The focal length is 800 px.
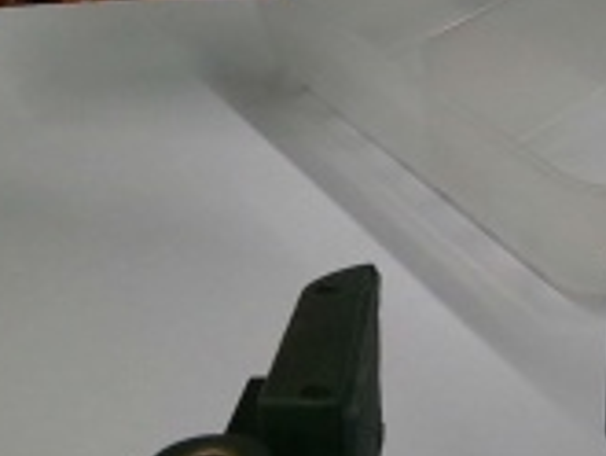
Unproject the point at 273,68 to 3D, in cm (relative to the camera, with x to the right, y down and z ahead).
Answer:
(-1.2, -7.2, 37.2)

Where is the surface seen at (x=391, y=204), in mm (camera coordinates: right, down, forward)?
(33, -8, 289)

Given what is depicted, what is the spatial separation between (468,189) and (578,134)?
7.4cm

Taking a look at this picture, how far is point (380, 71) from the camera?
0.912 ft

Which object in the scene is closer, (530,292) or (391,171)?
(530,292)

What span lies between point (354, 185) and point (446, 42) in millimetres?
66

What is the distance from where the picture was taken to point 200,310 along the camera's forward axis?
0.265 meters

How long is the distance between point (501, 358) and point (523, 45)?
11.6 cm

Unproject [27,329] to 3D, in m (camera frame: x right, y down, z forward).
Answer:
(-0.087, 0.033, 0.272)

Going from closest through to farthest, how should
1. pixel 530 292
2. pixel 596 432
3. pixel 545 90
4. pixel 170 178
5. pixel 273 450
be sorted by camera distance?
1. pixel 273 450
2. pixel 596 432
3. pixel 530 292
4. pixel 545 90
5. pixel 170 178

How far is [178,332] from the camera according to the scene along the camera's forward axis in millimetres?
259

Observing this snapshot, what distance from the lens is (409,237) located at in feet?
0.903

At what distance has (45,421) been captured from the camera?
24.2cm

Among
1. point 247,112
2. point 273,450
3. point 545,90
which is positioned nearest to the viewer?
point 273,450

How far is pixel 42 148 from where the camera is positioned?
349 millimetres

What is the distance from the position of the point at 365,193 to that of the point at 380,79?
1.65 inches

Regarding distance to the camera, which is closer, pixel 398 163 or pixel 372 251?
pixel 372 251

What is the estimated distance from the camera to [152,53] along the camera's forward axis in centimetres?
39.8

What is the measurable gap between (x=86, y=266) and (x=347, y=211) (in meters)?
0.092

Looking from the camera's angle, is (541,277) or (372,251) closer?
(541,277)

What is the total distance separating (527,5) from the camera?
0.885 ft

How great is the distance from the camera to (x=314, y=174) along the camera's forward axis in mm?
309

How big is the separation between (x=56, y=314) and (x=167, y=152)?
88mm
